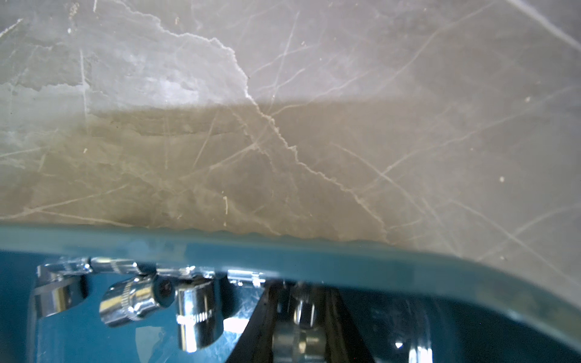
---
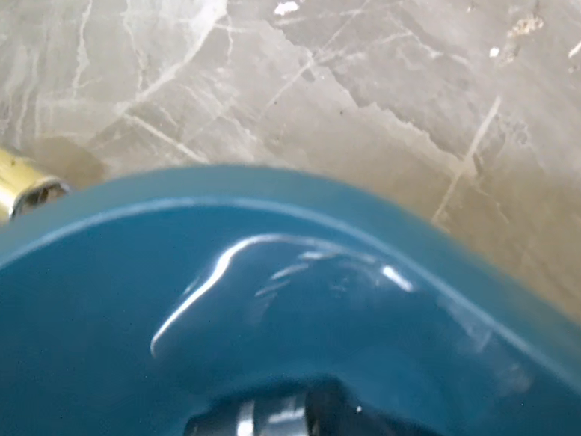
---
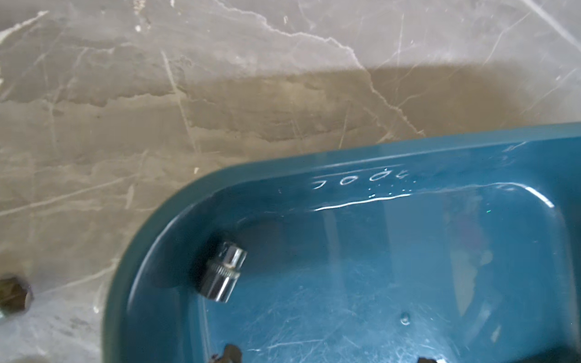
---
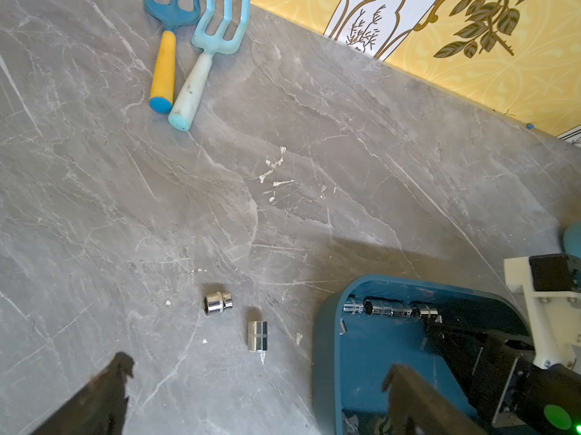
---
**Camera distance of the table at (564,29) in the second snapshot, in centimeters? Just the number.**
13.8

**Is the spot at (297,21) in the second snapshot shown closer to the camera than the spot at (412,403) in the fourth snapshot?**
No

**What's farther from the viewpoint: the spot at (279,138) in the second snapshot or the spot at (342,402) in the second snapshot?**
spot at (279,138) in the second snapshot

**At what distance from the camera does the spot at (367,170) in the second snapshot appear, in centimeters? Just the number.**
13.6

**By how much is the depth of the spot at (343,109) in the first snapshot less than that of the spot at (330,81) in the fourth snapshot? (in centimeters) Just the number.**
33.9

